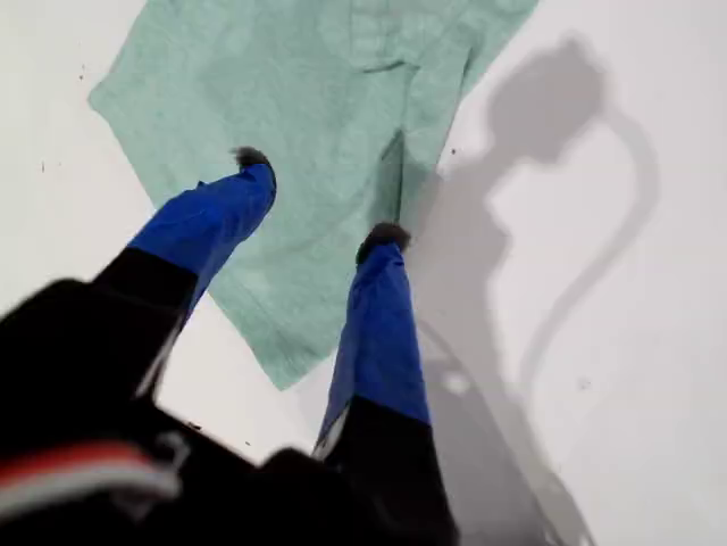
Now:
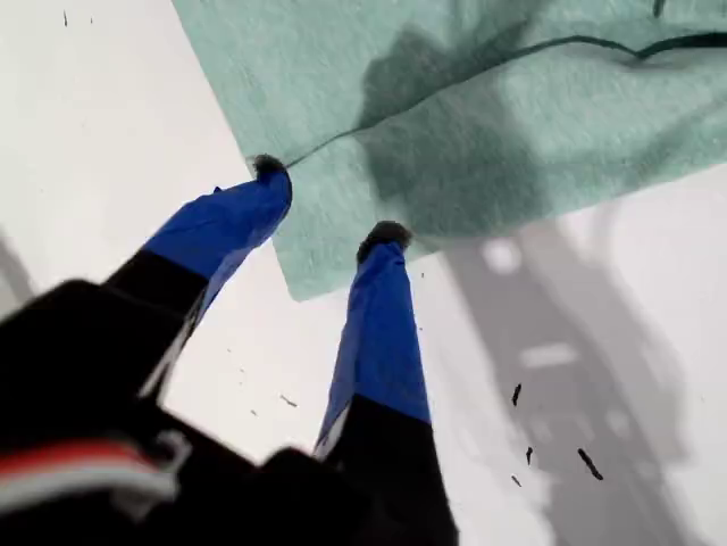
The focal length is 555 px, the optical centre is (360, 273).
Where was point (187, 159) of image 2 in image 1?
[126, 235]
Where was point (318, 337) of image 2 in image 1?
[215, 351]
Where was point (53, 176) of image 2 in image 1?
[23, 273]
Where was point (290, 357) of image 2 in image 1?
[195, 377]
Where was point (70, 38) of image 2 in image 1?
[53, 169]
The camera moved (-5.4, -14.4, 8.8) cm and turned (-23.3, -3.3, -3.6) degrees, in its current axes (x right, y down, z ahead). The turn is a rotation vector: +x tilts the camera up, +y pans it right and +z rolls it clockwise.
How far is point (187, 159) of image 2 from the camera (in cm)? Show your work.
Same point in image 1: (126, 235)
Lens distortion: small
Corrected for the turn = (126, 235) rotated by (23.3, 3.3, 3.6) degrees = (147, -24)
Shift in y = -24 - 159 = -183 px
Pixels from centre = -24 - 273 = -297 px
Depth = (focal length * move down - pixels from centre * move ahead) / shift = (555 * (-14.4) - (-297) * 8.8) / (-183) = (-7992 - (-2613.6)) / (-183) = -5378.4 / (-183) = 29.4 cm
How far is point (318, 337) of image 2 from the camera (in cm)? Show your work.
Same point in image 1: (215, 351)
Lens distortion: small
Corrected for the turn = (215, 351) rotated by (23.3, 3.3, 3.6) degrees = (248, 113)
Shift in y = 113 - 337 = -224 px
Pixels from centre = 113 - 273 = -160 px
Depth = (focal length * move down - pixels from centre * move ahead) / shift = (555 * (-14.4) - (-160) * 8.8) / (-224) = (-7992 - (-1408)) / (-224) = -6584 / (-224) = 29.4 cm
